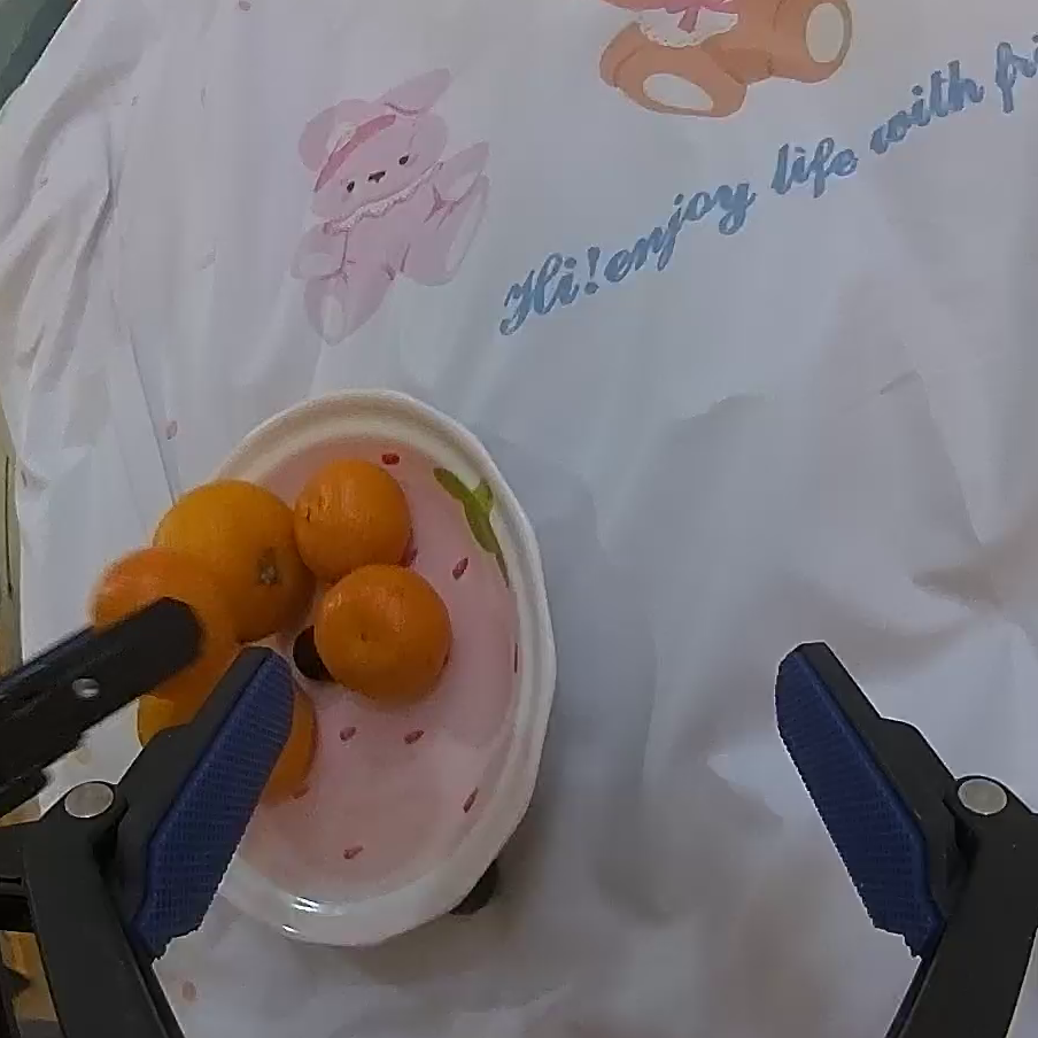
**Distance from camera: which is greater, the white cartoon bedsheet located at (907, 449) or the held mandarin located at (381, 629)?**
held mandarin

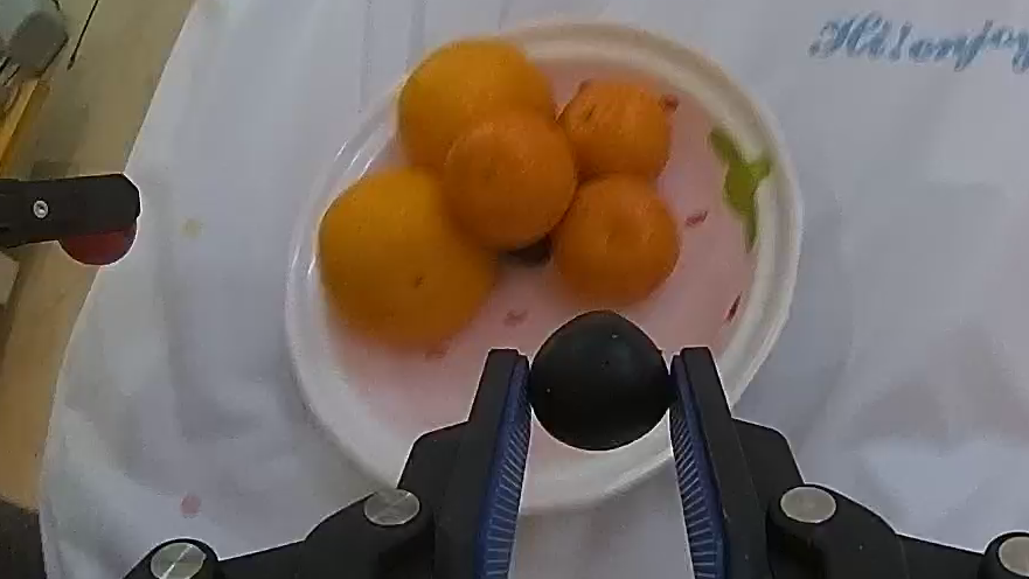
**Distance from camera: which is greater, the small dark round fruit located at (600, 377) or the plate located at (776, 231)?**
plate

